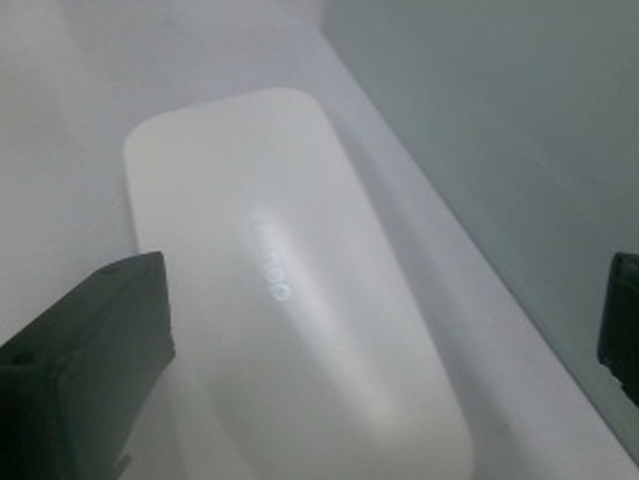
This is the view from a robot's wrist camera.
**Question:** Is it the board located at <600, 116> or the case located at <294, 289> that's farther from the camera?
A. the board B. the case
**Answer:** B. the case

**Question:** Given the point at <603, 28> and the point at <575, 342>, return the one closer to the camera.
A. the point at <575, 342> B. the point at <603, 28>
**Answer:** B. the point at <603, 28>

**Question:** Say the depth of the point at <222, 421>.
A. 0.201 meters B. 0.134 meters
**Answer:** B. 0.134 meters

